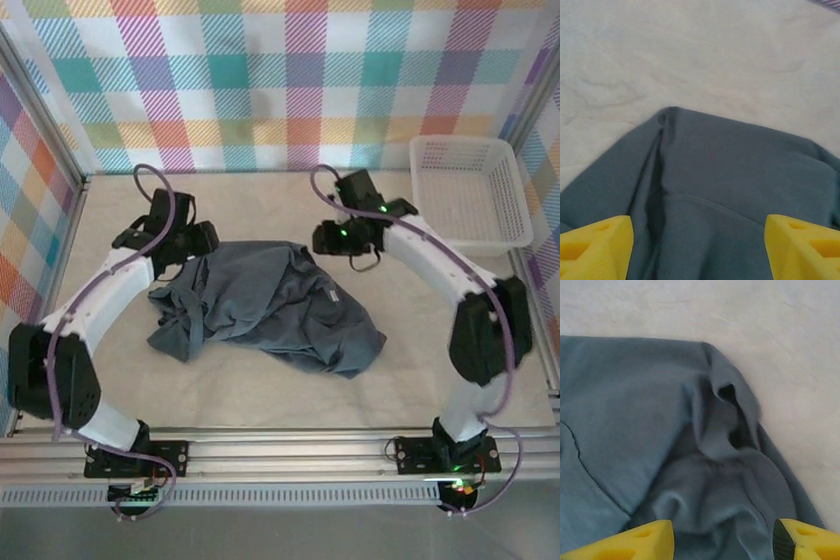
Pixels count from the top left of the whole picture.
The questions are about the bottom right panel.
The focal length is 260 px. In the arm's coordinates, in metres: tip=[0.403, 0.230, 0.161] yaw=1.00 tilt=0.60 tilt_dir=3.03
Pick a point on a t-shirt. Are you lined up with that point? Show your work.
T-shirt: pixel (625, 410)
Where the gripper would land if lowered vertically: (766, 487)
Offset right in the image ~ -0.133 m
Offset up in the image ~ 0.072 m
Image right, in the arm's axes = (cos(yaw), sin(yaw)) = (cos(1.00), sin(1.00)) = (0.540, 0.841)
Image up, in the arm's axes = (-sin(yaw), cos(yaw)) = (-0.841, 0.540)
Move = offset right * image right + offset up * image up = -0.133 * (0.540, 0.841) + 0.072 * (-0.841, 0.540) = (-0.132, -0.073) m
Target = tip + move = (0.403, 0.230) + (-0.132, -0.073) = (0.271, 0.157) m
Distance to move = sqrt((-0.132)**2 + (-0.073)**2) = 0.151 m
Lined up (within 0.02 m)? 0.151 >= 0.02, so no
